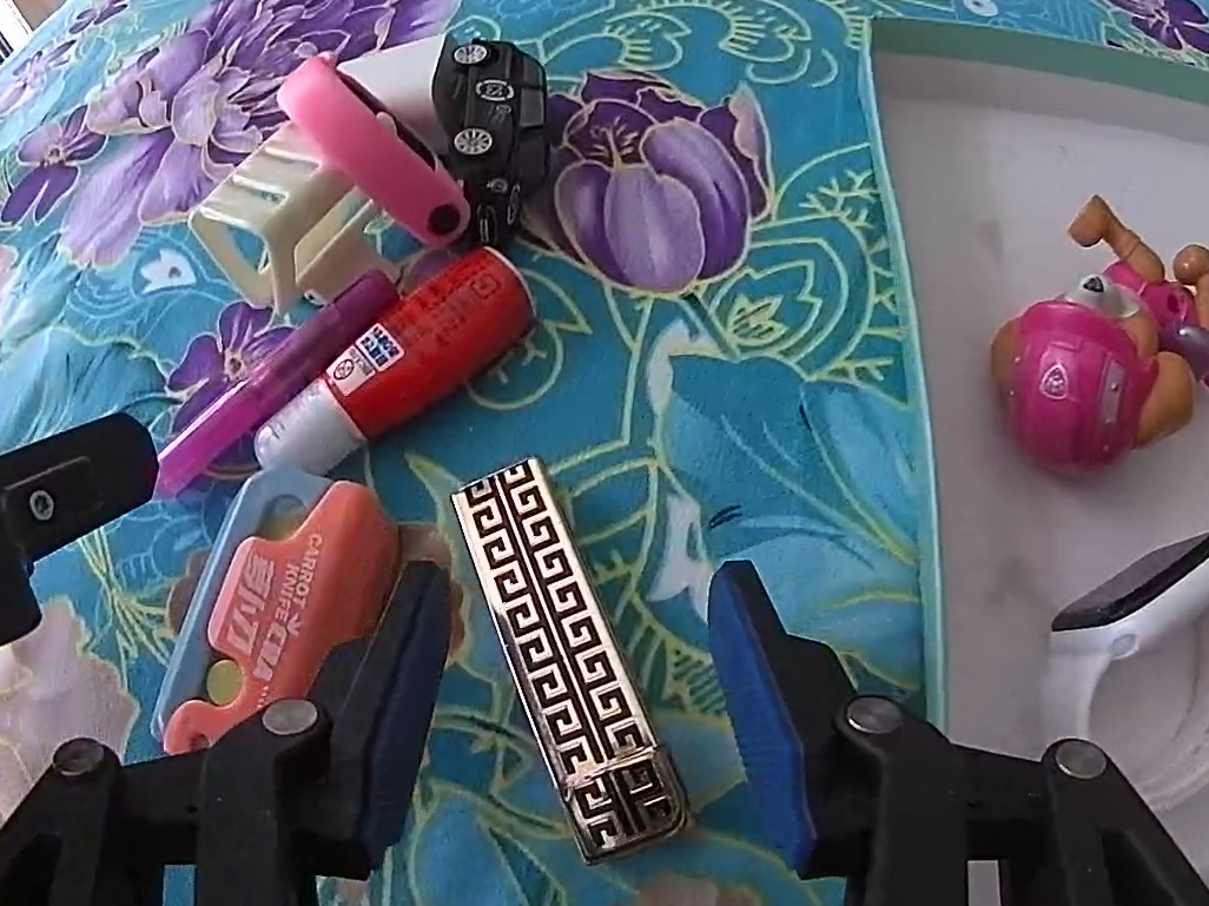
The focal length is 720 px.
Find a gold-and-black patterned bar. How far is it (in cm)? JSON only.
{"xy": [562, 652], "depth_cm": 12.6}
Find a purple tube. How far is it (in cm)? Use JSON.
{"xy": [275, 397], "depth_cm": 16.6}
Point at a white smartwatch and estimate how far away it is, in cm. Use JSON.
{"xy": [1153, 633], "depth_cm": 8.9}
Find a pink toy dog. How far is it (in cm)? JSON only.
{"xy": [1104, 352], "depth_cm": 10.8}
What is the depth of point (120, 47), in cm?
32.0
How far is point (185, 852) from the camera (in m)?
0.060
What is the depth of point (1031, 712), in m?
0.113
